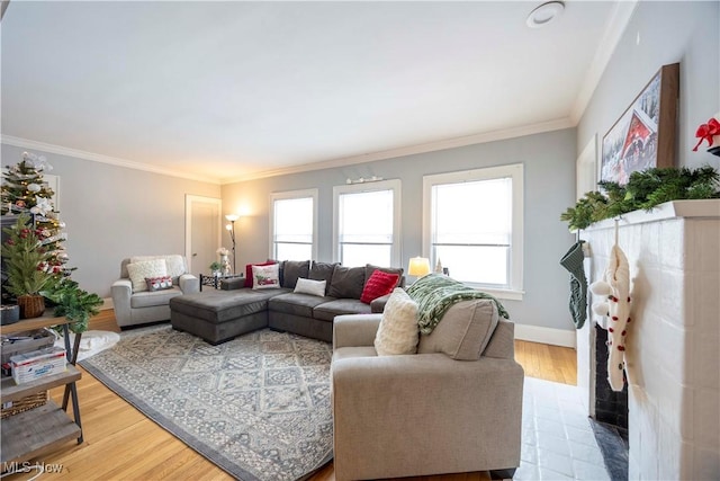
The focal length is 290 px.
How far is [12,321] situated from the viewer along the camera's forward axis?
4.89ft

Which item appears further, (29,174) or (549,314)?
(549,314)

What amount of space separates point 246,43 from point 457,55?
1.47m

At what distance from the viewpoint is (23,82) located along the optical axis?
243cm

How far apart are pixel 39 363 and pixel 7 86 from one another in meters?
2.54

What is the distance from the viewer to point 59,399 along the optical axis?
217cm

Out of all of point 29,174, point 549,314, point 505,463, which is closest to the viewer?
point 505,463

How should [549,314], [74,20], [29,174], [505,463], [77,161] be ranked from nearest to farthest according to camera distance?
[505,463], [74,20], [29,174], [549,314], [77,161]

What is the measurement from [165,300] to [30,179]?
200 centimetres

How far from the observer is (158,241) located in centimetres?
527

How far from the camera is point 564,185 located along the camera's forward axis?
319cm

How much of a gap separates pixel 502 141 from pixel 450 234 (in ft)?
4.27

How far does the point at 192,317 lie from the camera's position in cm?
335

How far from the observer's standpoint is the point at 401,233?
167 inches

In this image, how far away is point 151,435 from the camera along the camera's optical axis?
1.76 m

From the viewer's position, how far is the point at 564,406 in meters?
2.05

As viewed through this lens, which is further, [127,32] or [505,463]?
[127,32]

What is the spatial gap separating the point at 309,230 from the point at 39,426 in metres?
3.91

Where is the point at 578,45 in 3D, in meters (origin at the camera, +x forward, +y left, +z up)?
(1.96, -1.48, 1.32)

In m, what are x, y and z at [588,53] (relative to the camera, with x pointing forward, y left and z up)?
(2.04, -1.61, 1.32)

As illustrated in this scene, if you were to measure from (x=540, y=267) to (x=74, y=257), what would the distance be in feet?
21.0

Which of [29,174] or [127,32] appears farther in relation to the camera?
[29,174]

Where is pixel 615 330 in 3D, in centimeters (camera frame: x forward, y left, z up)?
(118, -105, -37)
